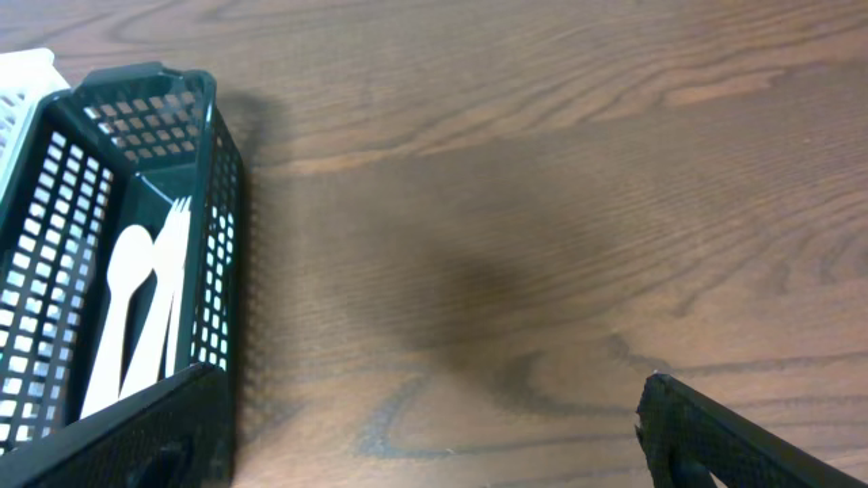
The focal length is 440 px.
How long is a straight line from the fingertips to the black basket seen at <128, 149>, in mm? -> 373 millimetres
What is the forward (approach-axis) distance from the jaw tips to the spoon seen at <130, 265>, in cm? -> 21.7 centimetres
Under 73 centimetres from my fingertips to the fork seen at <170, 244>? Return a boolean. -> true
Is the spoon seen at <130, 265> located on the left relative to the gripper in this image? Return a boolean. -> true
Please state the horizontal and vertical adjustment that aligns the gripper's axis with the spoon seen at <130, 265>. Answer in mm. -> left: 226 millimetres, then down: 81 millimetres
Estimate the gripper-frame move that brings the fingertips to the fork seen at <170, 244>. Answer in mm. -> left: 201 millimetres, then down: 70 millimetres, then forward: 232 millimetres
